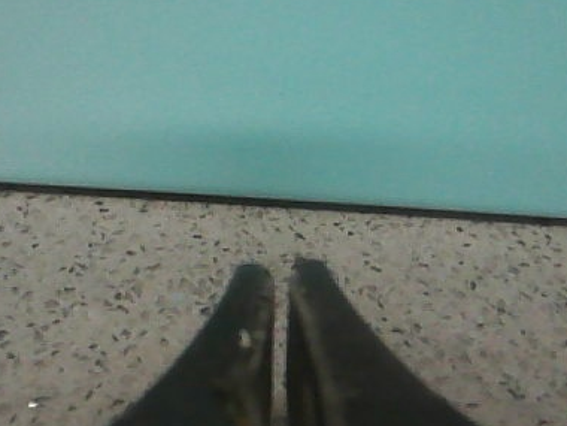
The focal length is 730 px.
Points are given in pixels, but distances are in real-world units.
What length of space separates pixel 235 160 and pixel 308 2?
0.168ft

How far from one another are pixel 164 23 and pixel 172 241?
60 millimetres

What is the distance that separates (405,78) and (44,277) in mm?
99

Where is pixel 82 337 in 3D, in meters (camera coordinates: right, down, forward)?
(-0.045, 0.028, 0.169)

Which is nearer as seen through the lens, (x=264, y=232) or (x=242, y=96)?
(x=242, y=96)

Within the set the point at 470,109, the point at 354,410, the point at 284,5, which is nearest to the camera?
the point at 354,410

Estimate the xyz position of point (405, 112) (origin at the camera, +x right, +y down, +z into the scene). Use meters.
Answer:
(0.030, -0.025, 0.180)

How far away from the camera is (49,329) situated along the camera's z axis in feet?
0.556

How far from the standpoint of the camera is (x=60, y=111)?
0.586 ft

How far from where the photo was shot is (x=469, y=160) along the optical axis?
0.193 meters

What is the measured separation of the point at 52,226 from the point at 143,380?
0.176 ft

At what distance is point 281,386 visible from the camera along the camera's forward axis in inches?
4.32

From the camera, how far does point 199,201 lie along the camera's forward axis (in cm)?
20.7

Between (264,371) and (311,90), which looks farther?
(311,90)

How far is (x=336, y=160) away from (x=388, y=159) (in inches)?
0.54

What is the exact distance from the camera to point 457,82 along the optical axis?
17.4 centimetres

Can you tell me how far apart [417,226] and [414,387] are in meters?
0.133

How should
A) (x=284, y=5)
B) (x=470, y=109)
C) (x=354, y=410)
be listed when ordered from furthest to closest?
(x=470, y=109) > (x=284, y=5) > (x=354, y=410)

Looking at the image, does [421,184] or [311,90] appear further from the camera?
[421,184]

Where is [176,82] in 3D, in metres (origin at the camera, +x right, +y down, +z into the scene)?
(-0.025, -0.031, 0.173)

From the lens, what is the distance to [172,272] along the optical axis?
186 mm

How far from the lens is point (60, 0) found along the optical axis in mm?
156

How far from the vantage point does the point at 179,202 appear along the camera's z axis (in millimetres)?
205
